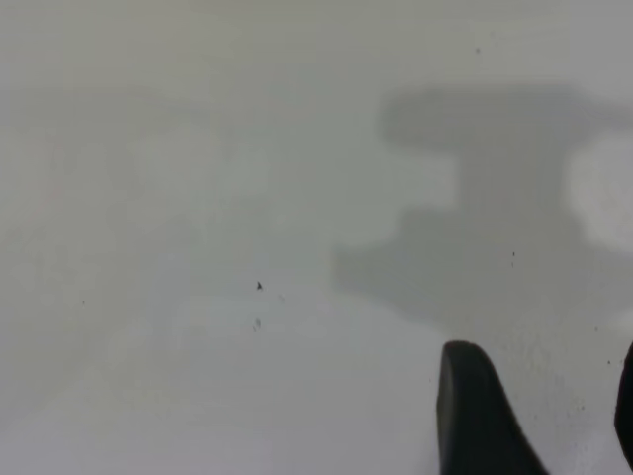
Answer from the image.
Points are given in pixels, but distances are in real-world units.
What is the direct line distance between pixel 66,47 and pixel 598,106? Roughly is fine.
Roughly 28 cm.

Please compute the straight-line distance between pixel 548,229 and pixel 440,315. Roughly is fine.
roughly 7 cm

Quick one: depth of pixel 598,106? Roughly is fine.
About 28 cm from the camera.

